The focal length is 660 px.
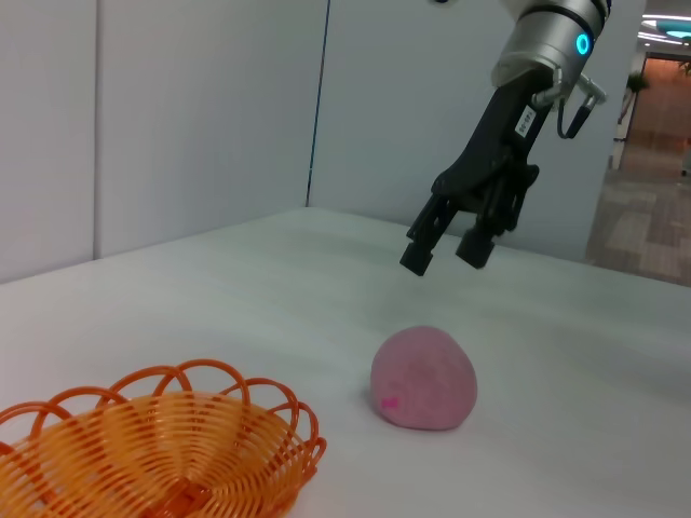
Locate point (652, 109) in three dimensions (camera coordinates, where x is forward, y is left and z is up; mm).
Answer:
(2765, -1307, 633)

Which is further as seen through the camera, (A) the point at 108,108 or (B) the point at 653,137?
(B) the point at 653,137

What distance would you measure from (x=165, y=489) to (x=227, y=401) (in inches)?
1.97

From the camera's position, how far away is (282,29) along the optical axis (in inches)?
29.42

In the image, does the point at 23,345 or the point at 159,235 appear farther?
the point at 159,235

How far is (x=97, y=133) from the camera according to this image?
554 millimetres

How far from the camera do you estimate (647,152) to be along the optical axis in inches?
110.25

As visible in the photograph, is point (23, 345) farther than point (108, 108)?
No

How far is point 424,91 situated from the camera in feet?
2.631

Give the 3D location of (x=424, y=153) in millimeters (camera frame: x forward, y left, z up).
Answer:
(821, -108, 135)

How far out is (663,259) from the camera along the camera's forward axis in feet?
6.624

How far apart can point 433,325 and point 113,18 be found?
0.360 m

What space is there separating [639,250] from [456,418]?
6.388 ft

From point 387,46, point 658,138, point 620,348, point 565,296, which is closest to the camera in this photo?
point 620,348

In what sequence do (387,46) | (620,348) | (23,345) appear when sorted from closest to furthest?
1. (23,345)
2. (620,348)
3. (387,46)

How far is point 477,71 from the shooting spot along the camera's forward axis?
77.5 centimetres

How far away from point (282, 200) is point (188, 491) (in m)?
0.576

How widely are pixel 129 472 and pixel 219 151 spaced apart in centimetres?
46.6

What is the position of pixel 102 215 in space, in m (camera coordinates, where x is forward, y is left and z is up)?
(0.580, 0.207, 0.041)

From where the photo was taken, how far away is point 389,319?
52.4 centimetres

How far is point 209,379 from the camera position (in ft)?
1.310

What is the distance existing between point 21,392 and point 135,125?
0.296m

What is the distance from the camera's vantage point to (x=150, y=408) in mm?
303
